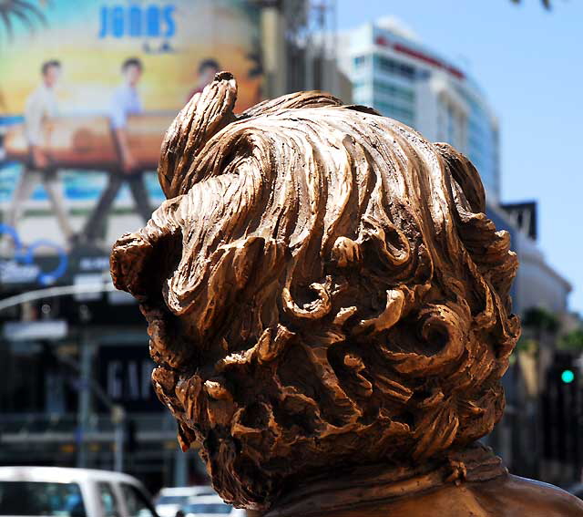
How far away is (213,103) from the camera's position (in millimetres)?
1597

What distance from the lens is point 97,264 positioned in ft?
138

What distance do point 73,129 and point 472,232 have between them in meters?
42.8

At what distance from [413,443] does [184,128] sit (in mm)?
552

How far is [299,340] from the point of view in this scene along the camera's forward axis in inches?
51.5

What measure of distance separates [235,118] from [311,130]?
18cm

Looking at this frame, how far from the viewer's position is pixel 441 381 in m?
1.34

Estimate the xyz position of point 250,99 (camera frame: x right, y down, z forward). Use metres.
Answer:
(-1.46, -5.70, 41.16)

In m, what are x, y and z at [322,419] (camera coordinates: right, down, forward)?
(0.04, 0.18, 1.31)

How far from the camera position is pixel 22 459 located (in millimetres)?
42750

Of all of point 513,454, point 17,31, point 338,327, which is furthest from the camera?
point 513,454

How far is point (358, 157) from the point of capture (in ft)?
4.65

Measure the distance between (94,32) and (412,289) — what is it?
144 ft

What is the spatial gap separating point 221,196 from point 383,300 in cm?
24

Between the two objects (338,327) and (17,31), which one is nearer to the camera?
(338,327)

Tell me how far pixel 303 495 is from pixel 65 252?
4193 centimetres

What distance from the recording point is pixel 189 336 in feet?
4.49

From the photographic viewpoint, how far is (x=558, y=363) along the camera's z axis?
60.0 metres

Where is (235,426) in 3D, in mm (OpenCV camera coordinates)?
(-65, 194, 1325)

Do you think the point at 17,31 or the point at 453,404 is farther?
the point at 17,31

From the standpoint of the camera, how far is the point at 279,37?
43250mm

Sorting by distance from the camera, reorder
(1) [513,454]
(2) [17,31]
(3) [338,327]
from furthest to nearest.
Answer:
(1) [513,454] → (2) [17,31] → (3) [338,327]

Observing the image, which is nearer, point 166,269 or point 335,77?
point 166,269
